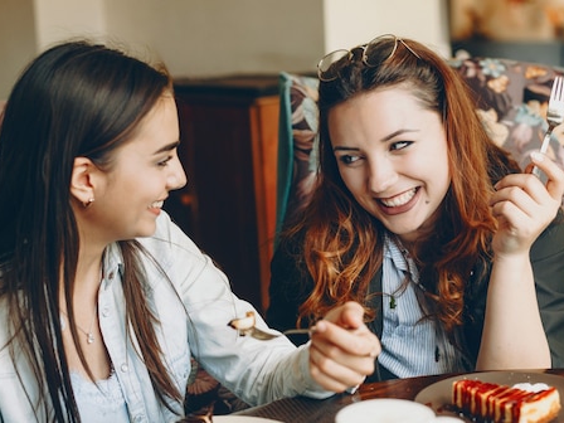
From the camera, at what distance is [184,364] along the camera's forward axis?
1.58 m

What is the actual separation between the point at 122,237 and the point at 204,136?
6.27ft

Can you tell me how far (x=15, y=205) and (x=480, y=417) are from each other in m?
0.70

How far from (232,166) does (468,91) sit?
1.37 meters

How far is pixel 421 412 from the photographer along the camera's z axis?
113 cm

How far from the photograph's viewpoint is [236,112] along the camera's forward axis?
10.2 ft

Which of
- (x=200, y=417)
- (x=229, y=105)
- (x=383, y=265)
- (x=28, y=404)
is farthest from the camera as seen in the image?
(x=229, y=105)

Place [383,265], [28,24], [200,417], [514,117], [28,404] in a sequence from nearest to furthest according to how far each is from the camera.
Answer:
[200,417] < [28,404] < [383,265] < [514,117] < [28,24]

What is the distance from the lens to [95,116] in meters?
1.33

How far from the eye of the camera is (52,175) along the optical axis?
1.32 m

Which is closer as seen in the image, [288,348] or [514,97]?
[288,348]

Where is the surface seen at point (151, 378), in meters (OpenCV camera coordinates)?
(-0.21, 0.27, 1.51)

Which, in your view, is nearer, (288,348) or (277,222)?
(288,348)

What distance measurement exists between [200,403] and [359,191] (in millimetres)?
484

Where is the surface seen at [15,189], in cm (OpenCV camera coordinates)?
(-38, -3, 134)

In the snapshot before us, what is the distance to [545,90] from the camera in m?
2.13

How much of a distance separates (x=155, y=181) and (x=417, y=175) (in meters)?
0.49

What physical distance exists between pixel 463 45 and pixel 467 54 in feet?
0.13

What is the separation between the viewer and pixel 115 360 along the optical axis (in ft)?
4.79

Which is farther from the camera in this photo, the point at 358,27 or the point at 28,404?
the point at 358,27

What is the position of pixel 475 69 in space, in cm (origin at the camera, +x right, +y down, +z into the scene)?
(44, -32, 215)

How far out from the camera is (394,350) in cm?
172

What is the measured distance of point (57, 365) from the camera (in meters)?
1.34
